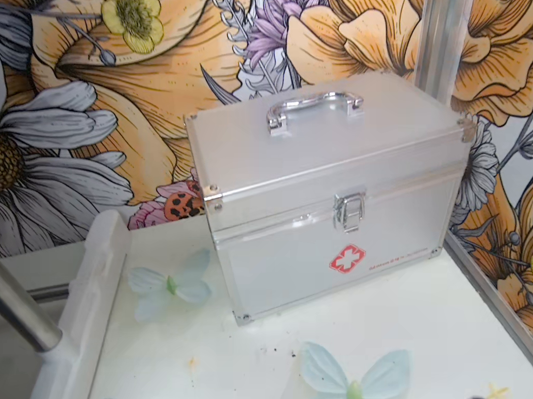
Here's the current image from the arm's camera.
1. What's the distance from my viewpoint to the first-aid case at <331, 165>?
0.291 meters
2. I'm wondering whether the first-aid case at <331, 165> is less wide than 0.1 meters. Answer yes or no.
no
